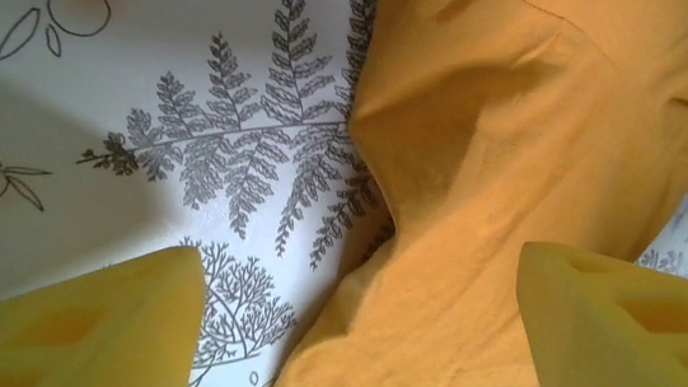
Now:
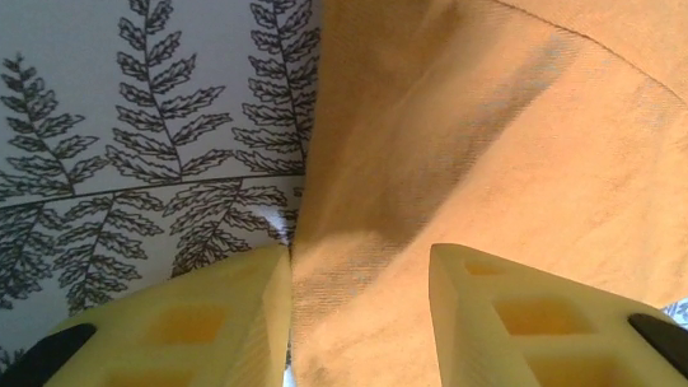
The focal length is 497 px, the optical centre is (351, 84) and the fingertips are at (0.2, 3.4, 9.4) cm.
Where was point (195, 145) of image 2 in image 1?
[312, 97]
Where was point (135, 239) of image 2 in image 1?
[272, 164]
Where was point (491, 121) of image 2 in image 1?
[493, 89]
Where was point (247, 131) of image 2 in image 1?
[343, 89]
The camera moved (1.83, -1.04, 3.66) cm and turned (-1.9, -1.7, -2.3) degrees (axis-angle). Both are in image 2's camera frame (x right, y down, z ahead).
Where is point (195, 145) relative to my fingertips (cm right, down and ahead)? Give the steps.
Match in image 1: (312, 97)
Lens distortion: small
Without the rotation = (312, 97) rotated by (1.9, 1.7, 2.3) degrees = (327, 79)
Parallax in x = 327 − 195 = 132 px
Pixels from centre = 327 − 351 = -24 px
Depth = (focal length × move right − pixels from centre × move ahead) ÷ parallax = (497 × 1.83 − (-24) × 3.66) ÷ 132 = (909.51 − (-87.84)) ÷ 132 = 997.35 ÷ 132 = 7.6 cm
Right of the camera = (x − centre x) × depth ÷ focal length = (195 − 351) × 7.6 ÷ 497 = -2.4 cm
Down from the camera = (y − centre y) × depth ÷ focal length = (145 − 84) × 7.6 ÷ 497 = 0.9 cm
Offset = (right, down, depth) − fingertips = (-2.4, 0.9, 7.6) − (0.2, 3.4, 9.4) = (-2.6, -2.5, -1.8) cm
Between the fingers? no
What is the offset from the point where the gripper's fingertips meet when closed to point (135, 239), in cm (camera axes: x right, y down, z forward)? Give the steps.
Match in image 1: (272, 164)
Lens distortion: small
Without the rotation = (272, 164) rotated by (1.9, 1.7, 2.3) degrees = (285, 144)
Parallax in x = 285 − 135 = 150 px
Pixels from centre = 285 − 351 = -66 px
Depth = (focal length × move right − pixels from centre × move ahead) ÷ parallax = (497 × 1.83 − (-66) × 3.66) ÷ 150 = (909.51 − (-241.56)) ÷ 150 = 1151.07 ÷ 150 = 7.7 cm
Right of the camera = (x − centre x) × depth ÷ focal length = (135 − 351) × 7.7 ÷ 497 = -3.3 cm
Down from the camera = (y − centre y) × depth ÷ focal length = (239 − 84) × 7.7 ÷ 497 = 2.4 cm
Offset = (right, down, depth) − fingertips = (-3.3, 2.4, 7.7) − (0.2, 3.4, 9.4) = (-3.5, -1.0, -1.7) cm
Between the fingers? maybe
